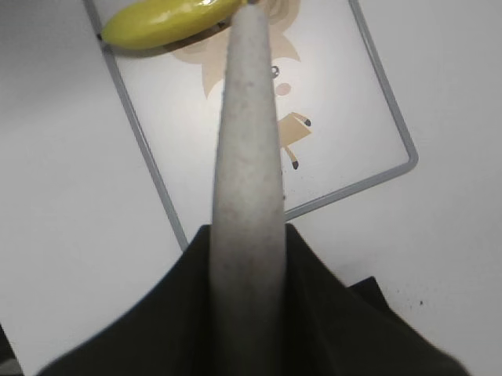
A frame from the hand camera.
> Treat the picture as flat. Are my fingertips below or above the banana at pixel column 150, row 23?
below
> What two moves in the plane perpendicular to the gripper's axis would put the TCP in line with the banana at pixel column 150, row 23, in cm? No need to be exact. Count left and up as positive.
+7, +5
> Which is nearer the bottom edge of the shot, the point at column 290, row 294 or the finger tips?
the point at column 290, row 294
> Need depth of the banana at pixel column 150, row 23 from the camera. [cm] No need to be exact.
31
